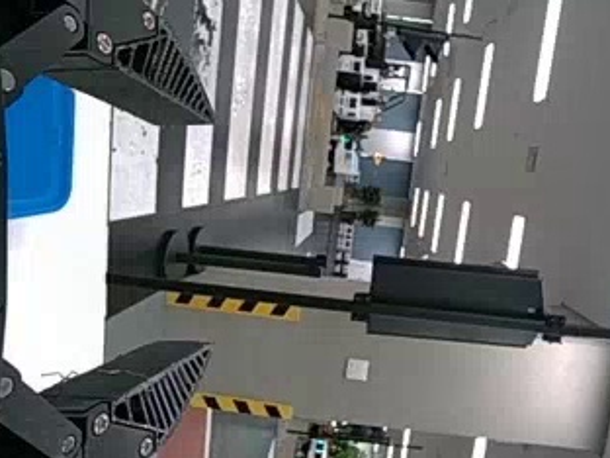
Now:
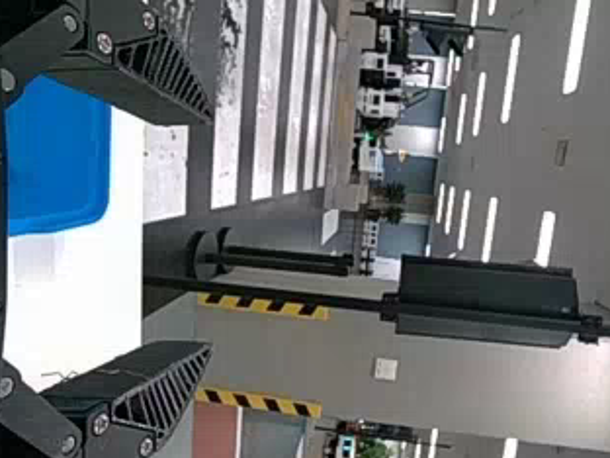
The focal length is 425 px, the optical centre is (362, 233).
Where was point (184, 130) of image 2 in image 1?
[156, 127]
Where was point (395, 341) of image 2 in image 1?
[366, 341]
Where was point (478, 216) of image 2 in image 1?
[451, 219]
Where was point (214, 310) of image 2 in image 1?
[183, 310]
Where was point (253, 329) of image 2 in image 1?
[224, 330]
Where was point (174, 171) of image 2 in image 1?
[145, 168]
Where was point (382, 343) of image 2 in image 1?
[353, 343]
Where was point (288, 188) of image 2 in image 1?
[262, 189]
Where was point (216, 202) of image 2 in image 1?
[187, 201]
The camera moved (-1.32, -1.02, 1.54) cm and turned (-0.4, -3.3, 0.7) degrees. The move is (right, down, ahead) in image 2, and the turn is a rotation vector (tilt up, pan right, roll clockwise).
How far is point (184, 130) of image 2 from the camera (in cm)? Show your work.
Match in image 1: (156, 127)
Lens distortion: small
With the camera's turn undone = (156, 127) rotated by (0.4, 3.3, -0.7) degrees = (184, 129)
Disparity in y = 129 - 130 = -1 px, too small to triangulate
Estimated depth ~ 216.8 cm
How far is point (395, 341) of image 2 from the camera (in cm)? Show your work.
Match in image 1: (366, 341)
Lens distortion: small
With the camera's turn undone = (366, 341) rotated by (0.4, 3.3, -0.7) degrees = (392, 338)
Disparity in x = 392 - 395 = -3 px, too small to triangulate
Estimated depth ~ 245.1 cm
